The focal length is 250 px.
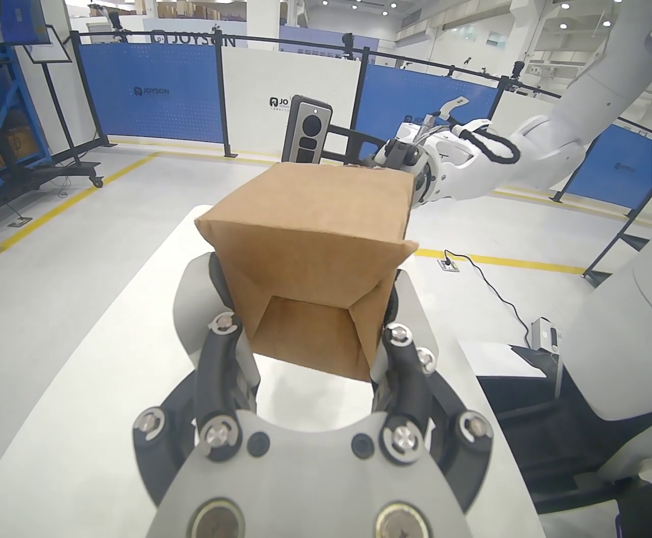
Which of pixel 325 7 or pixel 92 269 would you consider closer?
pixel 92 269

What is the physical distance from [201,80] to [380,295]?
3.262 meters

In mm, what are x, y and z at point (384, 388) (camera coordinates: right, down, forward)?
(26, 41, 85)

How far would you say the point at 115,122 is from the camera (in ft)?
8.759

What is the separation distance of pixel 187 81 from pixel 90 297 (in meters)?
2.468

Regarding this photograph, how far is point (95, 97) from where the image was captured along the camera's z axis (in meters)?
2.480

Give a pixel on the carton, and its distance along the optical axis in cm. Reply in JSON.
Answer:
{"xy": [310, 218], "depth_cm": 8.6}

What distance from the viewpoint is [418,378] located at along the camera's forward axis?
7.5 cm

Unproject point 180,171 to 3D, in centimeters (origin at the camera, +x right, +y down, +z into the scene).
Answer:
(-131.7, -102.1, 239.2)

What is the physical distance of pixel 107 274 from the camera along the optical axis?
1.256 metres

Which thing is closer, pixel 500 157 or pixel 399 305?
pixel 399 305

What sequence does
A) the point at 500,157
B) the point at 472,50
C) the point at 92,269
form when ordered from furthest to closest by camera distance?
the point at 472,50 → the point at 92,269 → the point at 500,157

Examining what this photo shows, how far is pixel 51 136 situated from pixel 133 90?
0.940 metres

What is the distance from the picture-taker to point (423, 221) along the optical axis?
217.6 cm

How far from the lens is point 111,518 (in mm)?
195

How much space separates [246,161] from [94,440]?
117.64 inches

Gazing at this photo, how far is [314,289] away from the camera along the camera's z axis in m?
0.097

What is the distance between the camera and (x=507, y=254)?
6.188 feet
